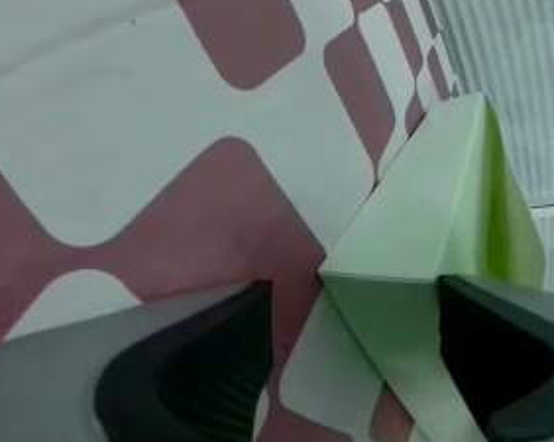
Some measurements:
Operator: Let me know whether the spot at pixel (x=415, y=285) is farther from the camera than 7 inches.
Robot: no
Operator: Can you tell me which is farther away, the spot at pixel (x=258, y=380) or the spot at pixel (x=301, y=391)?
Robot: the spot at pixel (x=301, y=391)
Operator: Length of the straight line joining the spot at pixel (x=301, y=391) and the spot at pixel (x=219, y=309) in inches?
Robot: roughly 3.3 inches
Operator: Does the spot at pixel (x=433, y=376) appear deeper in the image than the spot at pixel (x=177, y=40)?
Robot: yes
